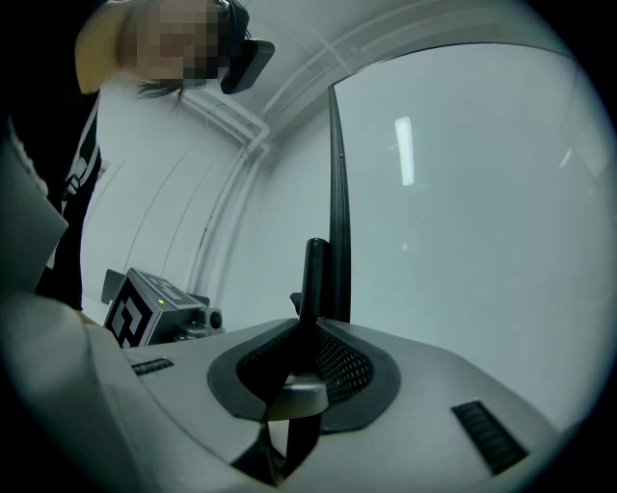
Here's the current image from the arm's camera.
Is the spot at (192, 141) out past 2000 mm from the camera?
no
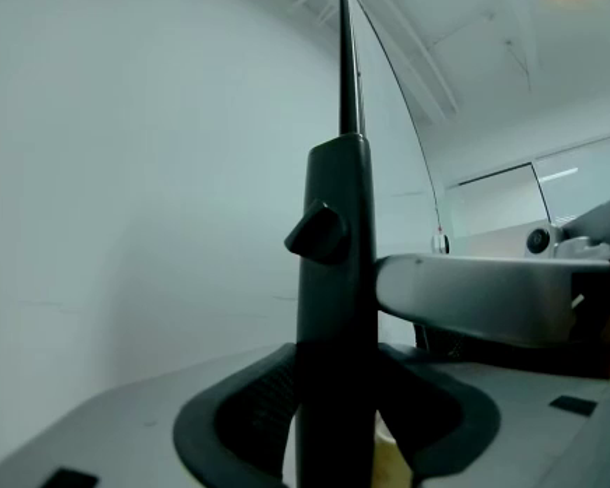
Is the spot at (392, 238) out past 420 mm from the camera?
yes
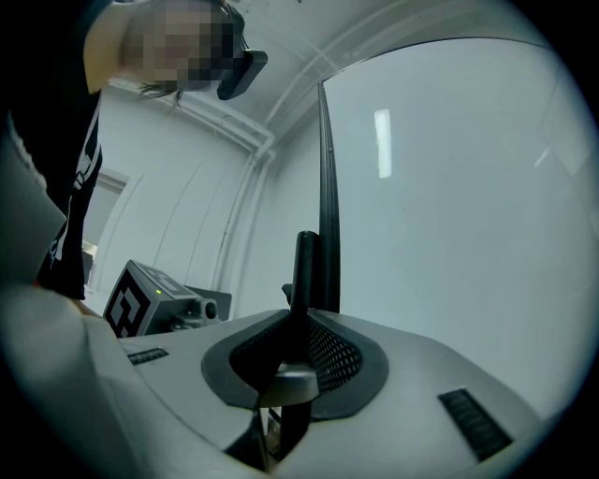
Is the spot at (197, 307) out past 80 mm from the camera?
yes
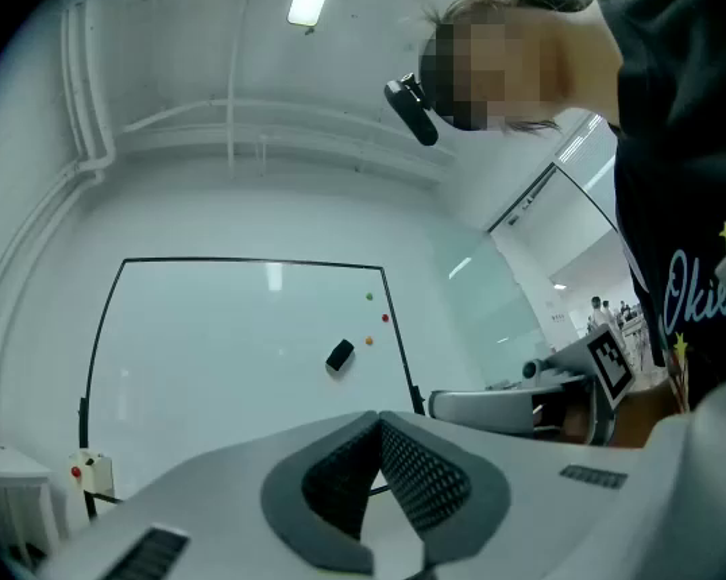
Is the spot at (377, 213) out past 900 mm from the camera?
yes
